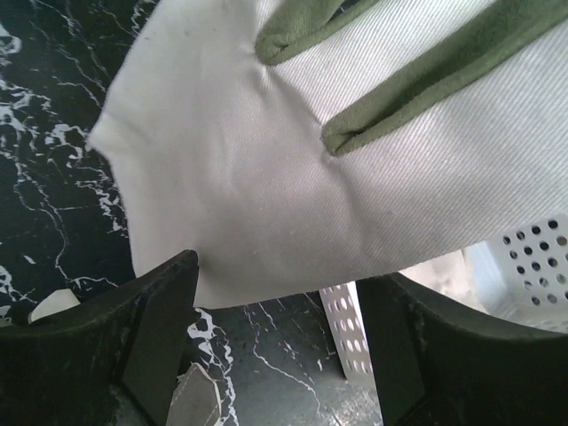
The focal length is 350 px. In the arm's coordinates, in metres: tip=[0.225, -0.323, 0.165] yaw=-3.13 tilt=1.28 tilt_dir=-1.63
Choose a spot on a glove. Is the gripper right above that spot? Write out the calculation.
Glove: pixel (314, 145)
Where the gripper would land: (275, 259)
Error right in the picture ≈ -0.002 m
Error up in the picture ≈ 0.017 m
Picture right, in the arm's axes = (cos(yaw), sin(yaw)) = (cos(-3.13), sin(-3.13)) = (-1.000, -0.012)
Picture up, in the arm's axes = (-sin(yaw), cos(yaw)) = (0.012, -1.000)
Move = error right × picture right + error up × picture up = -0.002 × (-1.000, -0.012) + 0.017 × (0.012, -1.000) = (0.002, -0.017) m
Target = tip + move = (0.225, -0.323) + (0.002, -0.017) = (0.227, -0.340) m
Length of the move = √(0.002² + (-0.017)²) = 0.017 m
Lined up (within 0.02 m)? 0.017 < 0.02, so yes
